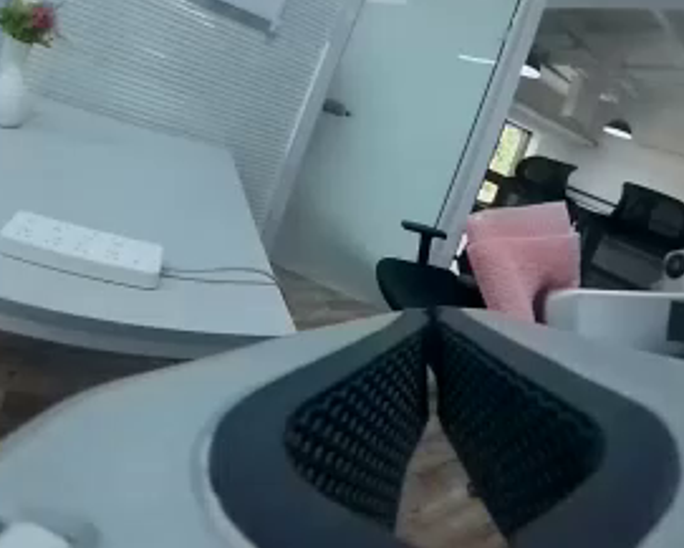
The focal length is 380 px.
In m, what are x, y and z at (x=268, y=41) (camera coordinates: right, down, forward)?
(-0.329, -0.864, 1.315)

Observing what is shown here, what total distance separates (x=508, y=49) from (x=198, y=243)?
192.0cm

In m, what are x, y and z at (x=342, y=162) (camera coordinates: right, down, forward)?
(-0.013, -0.540, 1.868)

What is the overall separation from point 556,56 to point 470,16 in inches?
111.69

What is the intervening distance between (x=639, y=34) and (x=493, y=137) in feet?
9.437

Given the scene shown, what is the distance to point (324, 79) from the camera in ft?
4.812

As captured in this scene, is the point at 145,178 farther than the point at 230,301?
Yes

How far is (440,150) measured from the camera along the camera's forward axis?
6.459ft

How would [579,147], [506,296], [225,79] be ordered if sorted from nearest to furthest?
[506,296] → [225,79] → [579,147]

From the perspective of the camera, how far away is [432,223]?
219.9 cm

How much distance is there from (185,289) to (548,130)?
4716mm

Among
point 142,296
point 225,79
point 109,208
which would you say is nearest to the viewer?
point 142,296

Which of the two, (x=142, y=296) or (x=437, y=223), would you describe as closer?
(x=142, y=296)

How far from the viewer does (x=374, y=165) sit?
1915 mm

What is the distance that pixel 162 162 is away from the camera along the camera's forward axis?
1050 mm

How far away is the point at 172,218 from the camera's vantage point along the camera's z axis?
79.7 cm

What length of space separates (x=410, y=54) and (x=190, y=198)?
4.422 ft

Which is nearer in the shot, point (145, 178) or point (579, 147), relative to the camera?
point (145, 178)

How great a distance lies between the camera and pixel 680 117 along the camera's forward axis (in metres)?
3.162

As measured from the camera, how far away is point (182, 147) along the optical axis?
4.047 feet

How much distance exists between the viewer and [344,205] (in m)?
1.997

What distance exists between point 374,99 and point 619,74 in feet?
12.560

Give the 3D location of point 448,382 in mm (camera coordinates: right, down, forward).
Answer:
(29, 33, 113)
